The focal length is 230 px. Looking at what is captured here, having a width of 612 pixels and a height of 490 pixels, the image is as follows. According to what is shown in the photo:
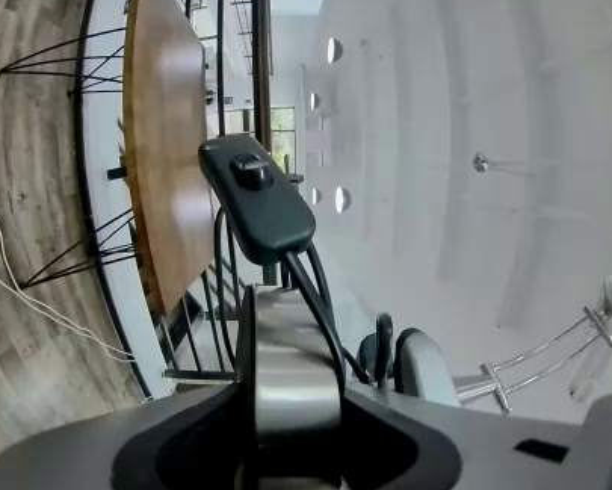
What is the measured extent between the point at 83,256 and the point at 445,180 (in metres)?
4.251

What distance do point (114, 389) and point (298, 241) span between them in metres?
1.634

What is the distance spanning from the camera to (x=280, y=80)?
594.4 centimetres

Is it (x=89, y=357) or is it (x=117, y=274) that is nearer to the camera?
(x=89, y=357)

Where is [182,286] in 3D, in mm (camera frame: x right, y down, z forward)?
(-378, 122, 628)

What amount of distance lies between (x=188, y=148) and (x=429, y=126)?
4.018 metres

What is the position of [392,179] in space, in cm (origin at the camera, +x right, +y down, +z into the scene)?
(176.7, -136.6, 458.8)

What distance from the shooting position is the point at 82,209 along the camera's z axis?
0.872 metres

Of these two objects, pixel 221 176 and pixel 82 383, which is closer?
pixel 221 176

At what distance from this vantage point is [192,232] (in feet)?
2.466

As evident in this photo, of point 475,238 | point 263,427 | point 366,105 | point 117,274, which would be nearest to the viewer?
point 263,427

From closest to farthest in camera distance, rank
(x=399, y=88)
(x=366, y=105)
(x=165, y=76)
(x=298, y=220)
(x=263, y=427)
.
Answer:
1. (x=263, y=427)
2. (x=298, y=220)
3. (x=165, y=76)
4. (x=399, y=88)
5. (x=366, y=105)

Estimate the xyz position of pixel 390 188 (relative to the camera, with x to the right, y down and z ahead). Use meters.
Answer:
(1.757, -1.195, 4.665)

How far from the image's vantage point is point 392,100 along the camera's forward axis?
4178 mm

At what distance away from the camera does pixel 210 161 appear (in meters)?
0.109

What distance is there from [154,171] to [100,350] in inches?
44.74

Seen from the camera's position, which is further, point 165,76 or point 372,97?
point 372,97

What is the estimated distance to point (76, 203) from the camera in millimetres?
831

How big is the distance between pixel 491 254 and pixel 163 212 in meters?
3.433

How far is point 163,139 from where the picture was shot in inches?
21.46

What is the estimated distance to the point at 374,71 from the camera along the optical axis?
4.417m

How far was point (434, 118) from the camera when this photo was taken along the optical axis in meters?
3.329

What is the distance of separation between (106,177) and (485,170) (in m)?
2.830
